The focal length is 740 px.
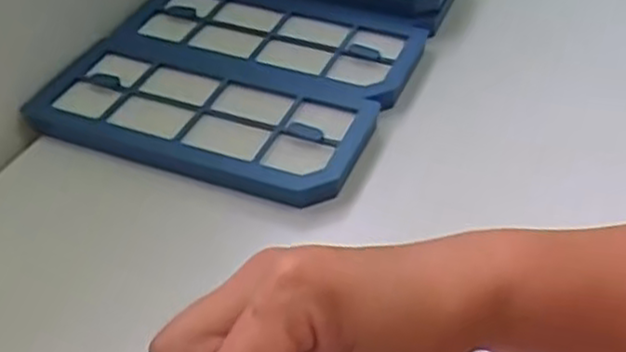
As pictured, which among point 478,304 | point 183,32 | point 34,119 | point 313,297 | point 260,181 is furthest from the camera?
point 183,32

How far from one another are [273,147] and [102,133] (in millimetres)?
103

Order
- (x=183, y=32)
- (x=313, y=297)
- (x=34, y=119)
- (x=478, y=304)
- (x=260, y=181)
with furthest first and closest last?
(x=183, y=32) → (x=34, y=119) → (x=260, y=181) → (x=478, y=304) → (x=313, y=297)

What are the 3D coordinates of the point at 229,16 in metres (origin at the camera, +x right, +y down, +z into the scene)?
(-0.062, -0.121, 0.567)

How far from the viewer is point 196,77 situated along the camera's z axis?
0.50m

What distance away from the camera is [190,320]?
0.24 metres

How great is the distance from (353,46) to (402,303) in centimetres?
29.7

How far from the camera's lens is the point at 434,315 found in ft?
0.80

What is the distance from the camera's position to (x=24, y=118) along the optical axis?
0.48 m

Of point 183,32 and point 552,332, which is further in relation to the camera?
point 183,32

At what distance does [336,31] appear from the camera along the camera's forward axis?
1.768ft

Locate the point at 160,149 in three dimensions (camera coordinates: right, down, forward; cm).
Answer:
(-9.0, -1.6, 45.4)

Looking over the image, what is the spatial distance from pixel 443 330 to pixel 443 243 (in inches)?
1.74

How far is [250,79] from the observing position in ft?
1.62

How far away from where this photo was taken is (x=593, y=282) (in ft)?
0.88

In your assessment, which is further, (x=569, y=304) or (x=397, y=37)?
(x=397, y=37)

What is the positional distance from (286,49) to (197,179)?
122 millimetres

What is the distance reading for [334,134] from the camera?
44.8cm

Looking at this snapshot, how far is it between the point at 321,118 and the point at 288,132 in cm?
2.3

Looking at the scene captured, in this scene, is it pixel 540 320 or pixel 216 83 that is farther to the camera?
pixel 216 83

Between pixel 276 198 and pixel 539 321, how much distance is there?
0.661 ft

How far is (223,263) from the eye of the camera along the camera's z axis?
0.44 meters

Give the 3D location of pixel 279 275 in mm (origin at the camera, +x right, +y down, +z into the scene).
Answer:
(-10, 30, 230)
